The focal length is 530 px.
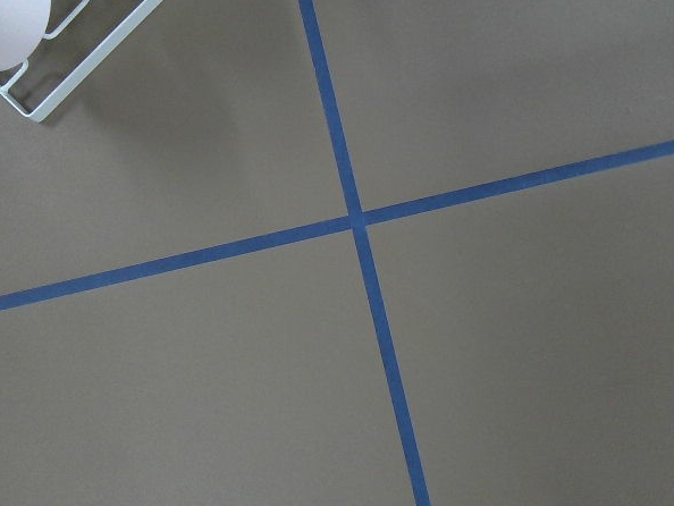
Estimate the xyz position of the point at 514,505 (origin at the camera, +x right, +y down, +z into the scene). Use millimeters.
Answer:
(123, 175, 367)

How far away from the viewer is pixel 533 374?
0.37 metres

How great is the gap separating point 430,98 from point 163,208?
0.20 metres

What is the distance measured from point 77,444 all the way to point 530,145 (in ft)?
1.24

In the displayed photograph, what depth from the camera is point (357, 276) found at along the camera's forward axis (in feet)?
1.21

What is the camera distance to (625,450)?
0.37m

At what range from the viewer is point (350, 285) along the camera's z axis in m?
0.37

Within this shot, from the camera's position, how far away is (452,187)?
1.215 ft

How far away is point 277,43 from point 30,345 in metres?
0.27

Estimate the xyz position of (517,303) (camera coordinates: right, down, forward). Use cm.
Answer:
(12.6, 3.5, 36.9)

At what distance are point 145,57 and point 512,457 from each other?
0.38m

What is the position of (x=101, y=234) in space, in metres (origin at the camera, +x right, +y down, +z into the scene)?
(-0.165, -0.013, 0.368)

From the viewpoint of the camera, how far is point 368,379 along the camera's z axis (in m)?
0.37

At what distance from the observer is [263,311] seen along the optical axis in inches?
14.48

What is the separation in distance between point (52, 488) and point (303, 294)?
0.729ft

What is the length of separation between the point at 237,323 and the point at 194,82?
0.17m

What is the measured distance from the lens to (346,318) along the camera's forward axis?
0.37 m

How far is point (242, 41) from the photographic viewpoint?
370 mm
